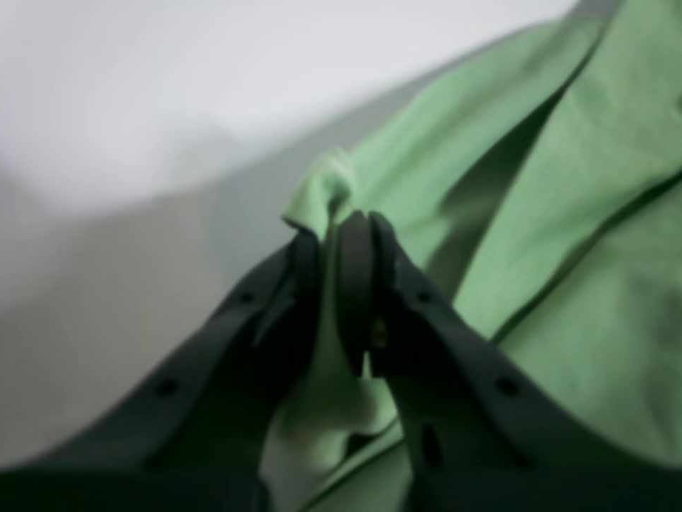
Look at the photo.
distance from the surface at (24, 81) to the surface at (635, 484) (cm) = 18
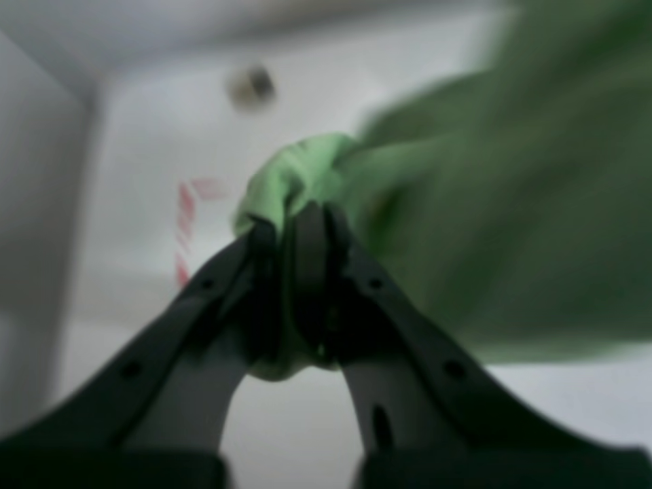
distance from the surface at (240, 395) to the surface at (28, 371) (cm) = 36
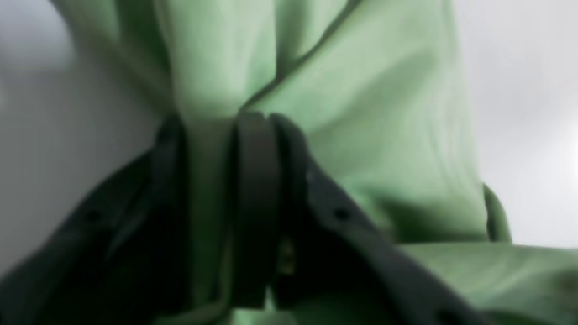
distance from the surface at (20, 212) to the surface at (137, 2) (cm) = 6
